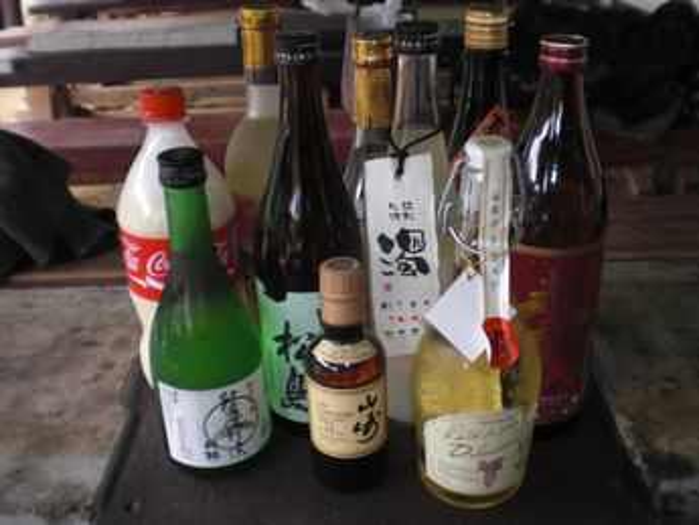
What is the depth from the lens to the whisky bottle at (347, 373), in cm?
53.9
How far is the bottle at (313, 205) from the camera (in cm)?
57.5
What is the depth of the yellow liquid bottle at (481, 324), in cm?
51.2
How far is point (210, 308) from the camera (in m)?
0.511
